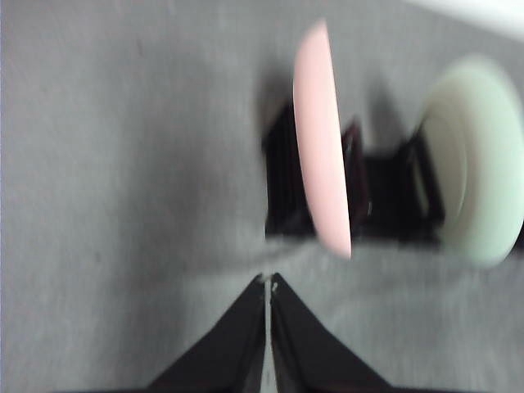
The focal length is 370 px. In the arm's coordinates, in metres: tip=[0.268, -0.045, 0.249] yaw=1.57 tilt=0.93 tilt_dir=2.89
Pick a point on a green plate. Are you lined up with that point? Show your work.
Green plate: pixel (478, 160)
Spot straight below the gripper: (182, 365)
Offset right in the picture ≈ 0.187 m
Offset up in the picture ≈ 0.132 m
Picture right, in the arm's axes = (cos(yaw), sin(yaw)) = (cos(1.57), sin(1.57)) = (0.001, 1.000)
Picture up, in the arm's axes = (-sin(yaw), cos(yaw)) = (-1.000, 0.001)
Move = offset right * picture right + offset up * picture up = 0.187 * (0.001, 1.000) + 0.132 * (-1.000, 0.001) = (-0.132, 0.187) m
Target = tip + move = (0.268, -0.045) + (-0.132, 0.187) = (0.136, 0.142) m
Distance to move = sqrt((-0.132)^2 + 0.187^2) = 0.229 m
Lined up (within 0.02 m)? 0.229 >= 0.02, so no
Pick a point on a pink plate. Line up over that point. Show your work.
Pink plate: pixel (320, 138)
Spot straight below the gripper: (182, 365)
Offset right in the picture ≈ 0.056 m
Offset up in the picture ≈ 0.123 m
Picture right, in the arm's axes = (cos(yaw), sin(yaw)) = (cos(1.57), sin(1.57)) = (0.001, 1.000)
Picture up, in the arm's axes = (-sin(yaw), cos(yaw)) = (-1.000, 0.001)
Move = offset right * picture right + offset up * picture up = 0.056 * (0.001, 1.000) + 0.123 * (-1.000, 0.001) = (-0.123, 0.056) m
Target = tip + move = (0.268, -0.045) + (-0.123, 0.056) = (0.145, 0.011) m
Distance to move = sqrt((-0.123)^2 + 0.056^2) = 0.135 m
Lined up before the move (within 0.02 m)? 0.135 >= 0.02, so no
